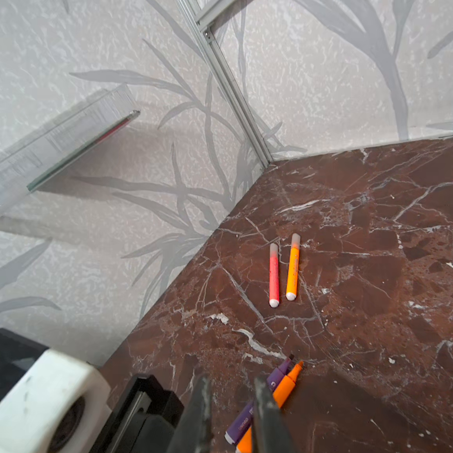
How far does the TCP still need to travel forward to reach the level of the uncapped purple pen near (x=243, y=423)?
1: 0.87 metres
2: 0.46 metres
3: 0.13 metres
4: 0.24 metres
3
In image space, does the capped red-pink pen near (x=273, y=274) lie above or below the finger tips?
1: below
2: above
2
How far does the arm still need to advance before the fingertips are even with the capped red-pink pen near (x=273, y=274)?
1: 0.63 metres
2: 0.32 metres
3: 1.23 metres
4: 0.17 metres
2
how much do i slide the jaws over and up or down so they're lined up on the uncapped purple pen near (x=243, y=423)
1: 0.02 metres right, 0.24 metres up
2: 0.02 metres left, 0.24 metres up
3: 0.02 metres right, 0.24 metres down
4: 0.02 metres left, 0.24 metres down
3
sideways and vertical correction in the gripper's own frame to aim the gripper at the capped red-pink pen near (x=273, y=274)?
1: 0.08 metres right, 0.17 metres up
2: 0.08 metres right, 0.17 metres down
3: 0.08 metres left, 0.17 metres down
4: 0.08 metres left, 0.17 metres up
2
